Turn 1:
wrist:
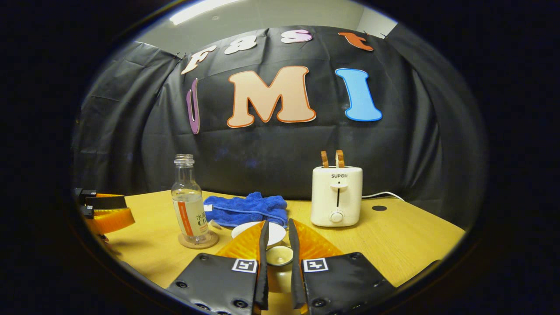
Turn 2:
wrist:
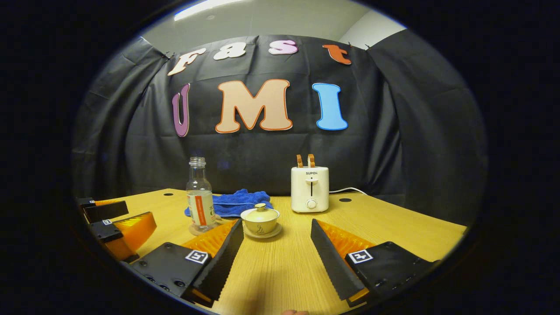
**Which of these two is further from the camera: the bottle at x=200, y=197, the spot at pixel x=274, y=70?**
It's the spot at pixel x=274, y=70.

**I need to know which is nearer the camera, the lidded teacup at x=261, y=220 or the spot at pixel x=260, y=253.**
The spot at pixel x=260, y=253, it seems.

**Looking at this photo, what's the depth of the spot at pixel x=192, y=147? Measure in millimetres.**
The camera is 645 mm from the spot at pixel x=192, y=147.

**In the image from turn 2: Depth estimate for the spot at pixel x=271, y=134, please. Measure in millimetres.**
It's about 650 mm away.

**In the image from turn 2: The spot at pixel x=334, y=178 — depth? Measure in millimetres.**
659 mm, roughly.

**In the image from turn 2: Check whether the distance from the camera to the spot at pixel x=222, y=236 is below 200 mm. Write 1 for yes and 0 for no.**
1

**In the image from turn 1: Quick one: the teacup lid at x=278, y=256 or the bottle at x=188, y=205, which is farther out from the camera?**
The farther one is the bottle.

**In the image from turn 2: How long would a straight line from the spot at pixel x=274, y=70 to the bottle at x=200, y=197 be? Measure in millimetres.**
780 mm

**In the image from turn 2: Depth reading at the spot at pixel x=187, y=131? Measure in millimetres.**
Somewhere near 588 mm.

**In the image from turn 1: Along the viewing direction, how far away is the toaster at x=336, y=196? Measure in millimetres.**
Depth: 294 mm.

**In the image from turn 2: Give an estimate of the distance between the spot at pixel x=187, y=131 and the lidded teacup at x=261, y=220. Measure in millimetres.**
roughly 625 mm

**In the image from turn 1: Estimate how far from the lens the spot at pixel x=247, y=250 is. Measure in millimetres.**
The depth is 80 mm.

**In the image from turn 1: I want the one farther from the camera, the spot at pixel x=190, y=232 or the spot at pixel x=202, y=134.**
The spot at pixel x=202, y=134 is further.

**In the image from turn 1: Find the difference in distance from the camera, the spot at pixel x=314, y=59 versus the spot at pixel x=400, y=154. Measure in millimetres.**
Looks like 71 mm.

